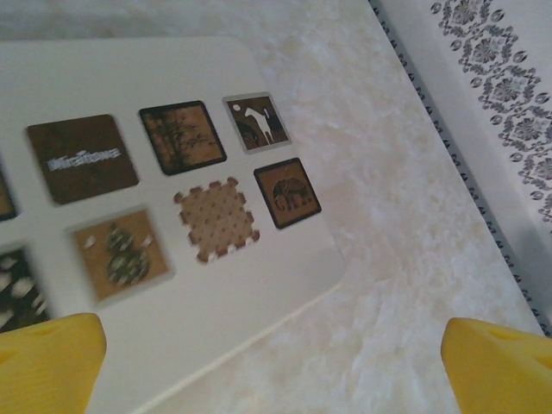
**Not the pixel distance, the real one: how far is the spot at (37, 96) from the spot at (131, 163) (inches)?**
Just about 2.0in.

**Which is at a greater distance from the camera, the spot at (397, 280) or the spot at (131, 163)?**
It's the spot at (397, 280).

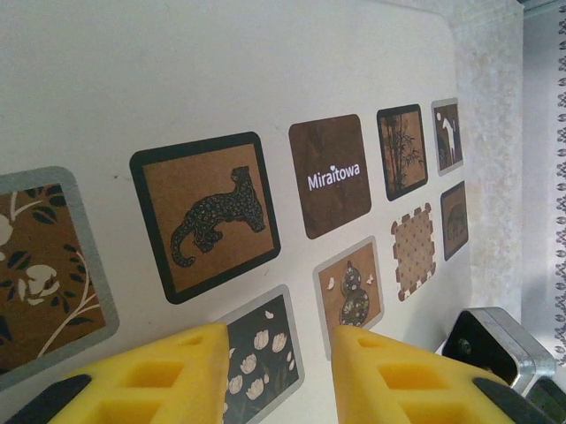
**Not the pixel distance, the real one: how far is the spot at (353, 229) from the spot at (462, 112) (inches)?**
Just about 14.0in.

**Which is at a greater distance from the camera, the spot at (147, 329) or the spot at (353, 229)?**
It's the spot at (353, 229).

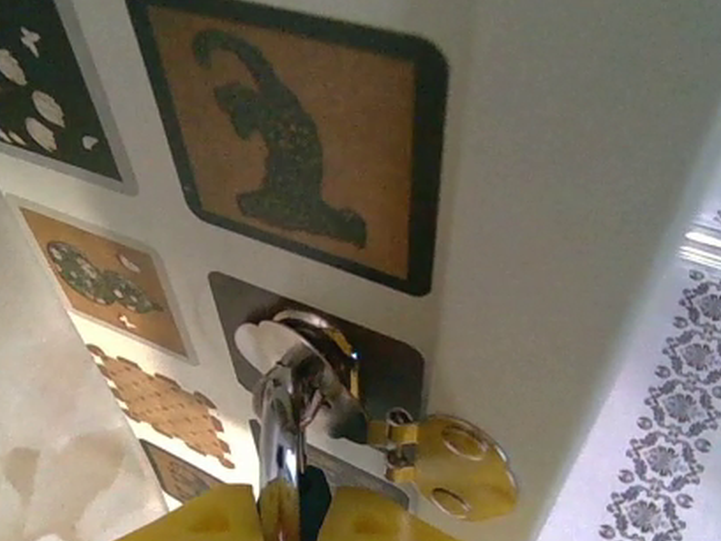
**Not the pixel distance, the real one: how far is the spot at (175, 533) from the spot at (222, 99) (inches)?**
Just about 1.9in.

**Which is at a greater distance from the camera, the spot at (341, 83) or the spot at (175, 533)?**
It's the spot at (175, 533).

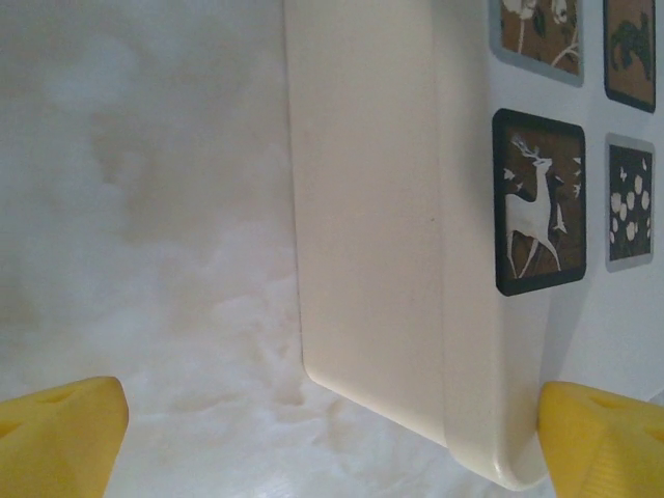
**Not the pixel distance, the real one: how far is the spot at (340, 455) from the spot at (459, 45) (inches)?**
Just about 6.0in.

**Which is at a greater distance from the camera, the spot at (184, 74) or the spot at (340, 455)?**
It's the spot at (340, 455).

